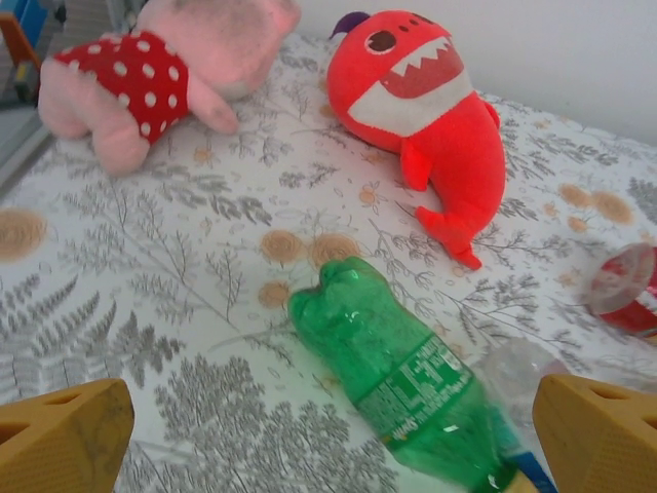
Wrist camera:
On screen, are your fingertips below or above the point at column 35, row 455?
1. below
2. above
2
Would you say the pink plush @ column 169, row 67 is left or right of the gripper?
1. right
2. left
2
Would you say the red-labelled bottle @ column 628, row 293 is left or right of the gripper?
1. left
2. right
2
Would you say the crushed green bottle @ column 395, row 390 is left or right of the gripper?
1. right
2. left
1
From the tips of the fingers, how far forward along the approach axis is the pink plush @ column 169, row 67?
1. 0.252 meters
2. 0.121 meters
1
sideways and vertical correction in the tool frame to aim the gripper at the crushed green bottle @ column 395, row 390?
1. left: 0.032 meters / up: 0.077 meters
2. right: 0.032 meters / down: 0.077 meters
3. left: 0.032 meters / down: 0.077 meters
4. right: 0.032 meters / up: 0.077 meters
2
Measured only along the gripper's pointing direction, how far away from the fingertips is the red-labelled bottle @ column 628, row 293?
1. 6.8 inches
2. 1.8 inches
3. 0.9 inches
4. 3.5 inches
1
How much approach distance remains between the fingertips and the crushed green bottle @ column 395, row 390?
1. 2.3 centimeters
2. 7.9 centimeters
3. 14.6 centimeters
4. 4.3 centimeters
2
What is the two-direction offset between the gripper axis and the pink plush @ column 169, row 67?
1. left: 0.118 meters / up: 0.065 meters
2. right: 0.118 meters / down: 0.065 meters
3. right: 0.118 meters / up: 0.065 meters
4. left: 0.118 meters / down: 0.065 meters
1
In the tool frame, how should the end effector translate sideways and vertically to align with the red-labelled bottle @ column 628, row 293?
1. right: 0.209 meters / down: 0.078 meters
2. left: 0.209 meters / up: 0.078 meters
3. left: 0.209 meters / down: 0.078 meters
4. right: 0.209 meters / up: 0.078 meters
1
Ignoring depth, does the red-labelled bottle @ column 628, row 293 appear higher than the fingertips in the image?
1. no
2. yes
2
